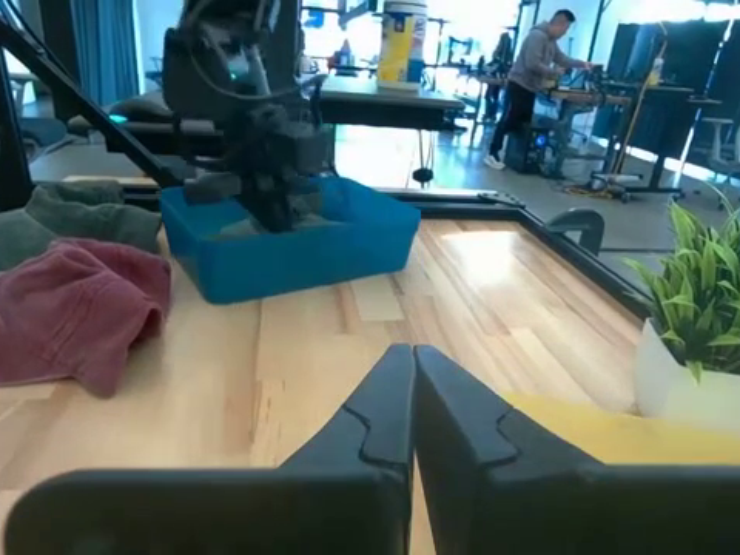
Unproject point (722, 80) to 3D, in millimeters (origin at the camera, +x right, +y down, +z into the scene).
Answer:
(3035, -1693, 4284)

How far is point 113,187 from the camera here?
2.274 feet

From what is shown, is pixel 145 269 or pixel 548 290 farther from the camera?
pixel 548 290

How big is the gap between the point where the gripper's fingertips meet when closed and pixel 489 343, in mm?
359

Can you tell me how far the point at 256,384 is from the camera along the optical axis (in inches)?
14.61

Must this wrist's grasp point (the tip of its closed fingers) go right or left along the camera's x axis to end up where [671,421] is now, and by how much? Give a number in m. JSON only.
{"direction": "right", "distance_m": 0.190}

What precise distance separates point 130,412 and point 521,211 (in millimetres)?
641

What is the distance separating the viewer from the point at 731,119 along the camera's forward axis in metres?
4.35

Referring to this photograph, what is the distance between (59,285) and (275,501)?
40.4 centimetres

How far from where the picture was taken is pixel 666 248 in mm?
3373

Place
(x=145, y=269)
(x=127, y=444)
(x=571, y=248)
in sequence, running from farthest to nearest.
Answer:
(x=571, y=248), (x=145, y=269), (x=127, y=444)

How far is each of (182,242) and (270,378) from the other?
19.9 cm

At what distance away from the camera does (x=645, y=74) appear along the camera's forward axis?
14.131ft

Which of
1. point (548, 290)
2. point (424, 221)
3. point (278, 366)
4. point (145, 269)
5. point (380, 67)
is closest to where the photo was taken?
point (278, 366)

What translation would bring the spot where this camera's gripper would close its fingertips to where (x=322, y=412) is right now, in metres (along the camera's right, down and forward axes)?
(-0.043, 0.075, 0.239)

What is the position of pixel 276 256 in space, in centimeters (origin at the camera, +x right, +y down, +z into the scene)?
(-9.0, -2.0, 48.0)

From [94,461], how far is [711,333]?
0.37 meters

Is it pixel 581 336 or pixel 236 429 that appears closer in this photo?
pixel 236 429

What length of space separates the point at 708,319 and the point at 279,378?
0.29 metres

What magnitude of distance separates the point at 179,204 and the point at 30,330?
25.8 cm

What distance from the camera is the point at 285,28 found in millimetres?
646

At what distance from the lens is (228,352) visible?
40.6cm

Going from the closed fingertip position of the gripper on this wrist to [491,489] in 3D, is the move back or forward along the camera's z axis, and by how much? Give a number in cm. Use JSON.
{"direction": "back", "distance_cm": 5.0}

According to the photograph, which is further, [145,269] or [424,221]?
[424,221]

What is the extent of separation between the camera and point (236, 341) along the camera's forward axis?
0.42 metres

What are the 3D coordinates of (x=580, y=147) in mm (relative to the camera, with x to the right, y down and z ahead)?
(2082, -1289, 4943)

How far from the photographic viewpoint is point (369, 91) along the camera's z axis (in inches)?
41.56
